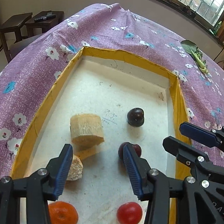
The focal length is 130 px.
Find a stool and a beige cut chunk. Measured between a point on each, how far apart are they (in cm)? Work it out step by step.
Stool: at (15, 25), depth ≈ 77.2 cm
Beige cut chunk: at (87, 130), depth ≈ 13.6 cm
Offset in the image plane ≈ 107.4 cm
Depth offset = 77.2 − 13.6 = 63.6 cm
Distance = √(offset in the image plane² + depth offset²) = √(107.4² + 63.6²) = 124.8 cm
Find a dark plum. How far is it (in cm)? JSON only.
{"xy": [135, 116], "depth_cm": 16.9}
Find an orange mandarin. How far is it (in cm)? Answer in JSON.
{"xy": [62, 218], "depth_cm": 9.1}
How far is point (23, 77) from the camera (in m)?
0.154
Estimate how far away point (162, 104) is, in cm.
21.7
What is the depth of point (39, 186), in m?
0.062
